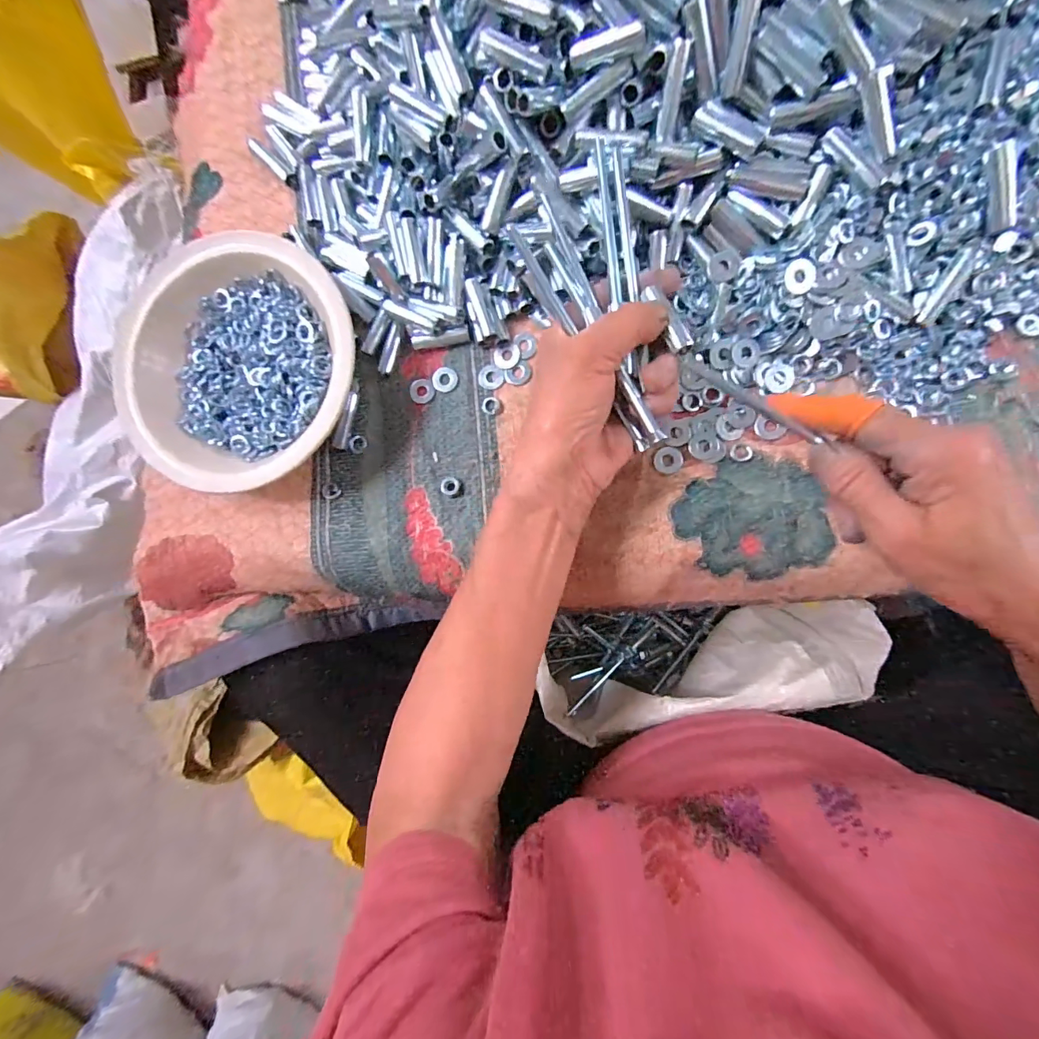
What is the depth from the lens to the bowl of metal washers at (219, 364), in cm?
31.9
